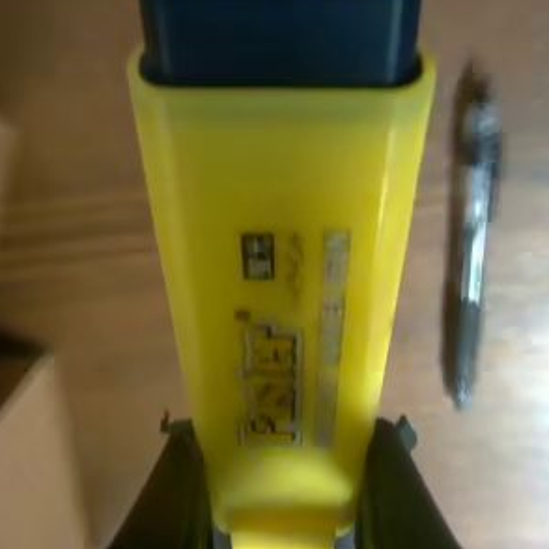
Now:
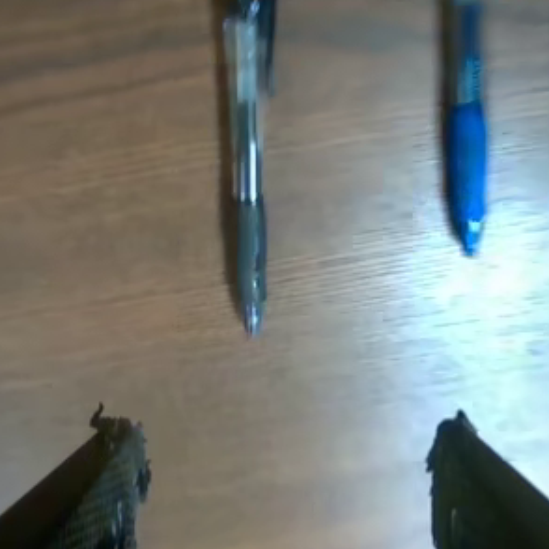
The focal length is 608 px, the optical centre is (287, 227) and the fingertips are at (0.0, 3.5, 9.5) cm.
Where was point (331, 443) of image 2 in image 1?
[516, 509]
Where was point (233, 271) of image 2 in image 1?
[451, 356]
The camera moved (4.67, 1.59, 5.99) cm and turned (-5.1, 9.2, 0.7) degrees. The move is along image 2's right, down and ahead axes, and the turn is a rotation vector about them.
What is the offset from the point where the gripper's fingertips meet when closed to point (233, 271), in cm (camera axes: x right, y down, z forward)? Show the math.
Match in image 1: (451, 356)
Lens distortion: small
Without the rotation = (451, 356) rotated by (5.1, -9.2, -0.7) degrees = (349, 296)
Parallax in x = 349 - 233 = 116 px
Pixels from centre = 349 - 287 = 62 px
Depth = (focal length · move right - pixels from centre · move ahead) / parallax = (608 · 4.67 - 62 · 5.99) / 116 = (2839.36 - 371.38) / 116 = 2467.98 / 116 = 21.3 cm
Right of the camera = (x - centre x) · depth / focal length = (233 - 287) · 21.3 / 608 = -1.9 cm
Down from the camera = (y - centre y) · depth / focal length = (271 - 227) · 21.3 / 608 = 1.5 cm
Offset = (right, down, depth) - fingertips = (-1.9, 1.5, 21.3) - (0.0, 3.5, 9.5) = (-1.9, -2.0, 11.8) cm
If I closed now, would that point be between the fingertips? no
